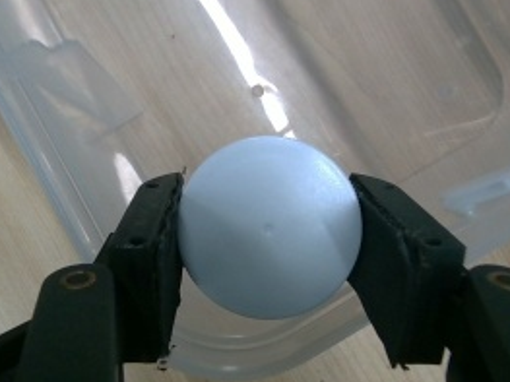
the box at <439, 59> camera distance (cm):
20.1
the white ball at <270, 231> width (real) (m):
0.039
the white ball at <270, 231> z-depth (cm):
8.6
